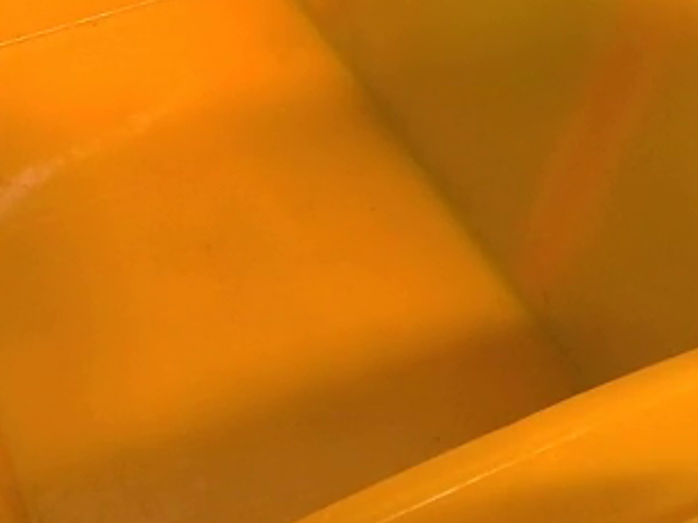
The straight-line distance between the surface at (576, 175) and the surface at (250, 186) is 7.1 cm.
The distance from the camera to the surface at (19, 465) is 14.9 cm.
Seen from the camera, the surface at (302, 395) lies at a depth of 16.2 cm.
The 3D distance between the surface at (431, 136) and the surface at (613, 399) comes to 8.6 cm.
